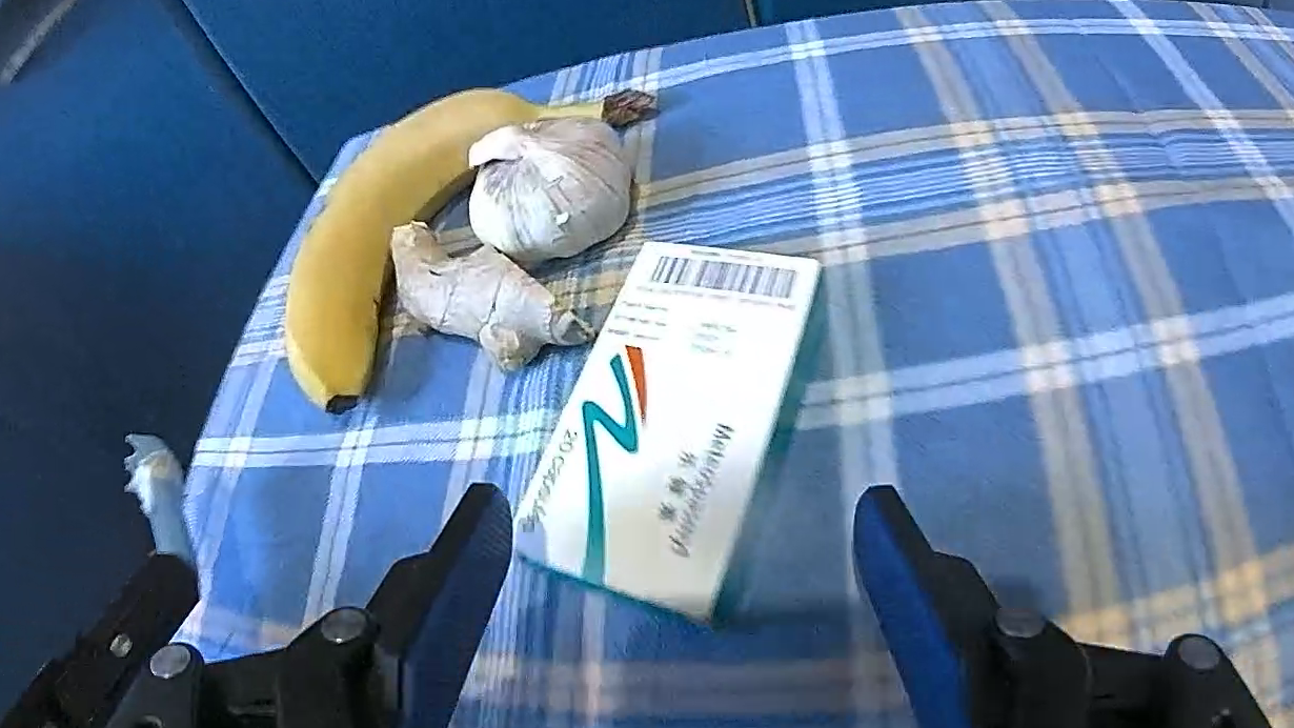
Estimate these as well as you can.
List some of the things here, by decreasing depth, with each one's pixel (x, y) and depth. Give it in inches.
1. yellow banana: [418, 163], 8.7 in
2. white garlic bulb: [545, 189], 7.2 in
3. ginger root: [481, 295], 6.9 in

